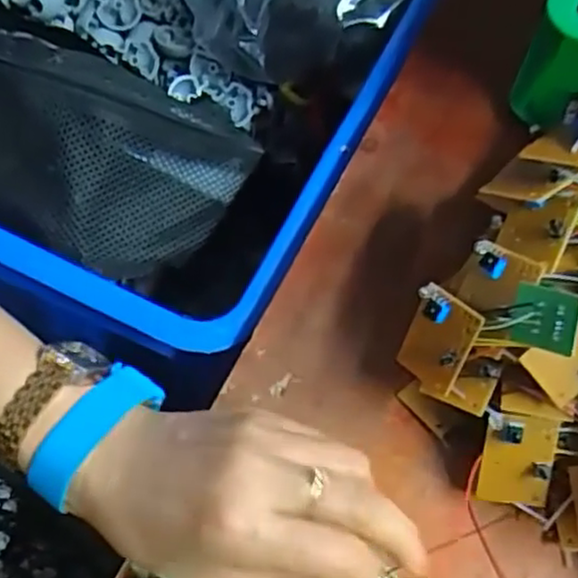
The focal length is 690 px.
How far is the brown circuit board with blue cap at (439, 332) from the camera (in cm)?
31.2
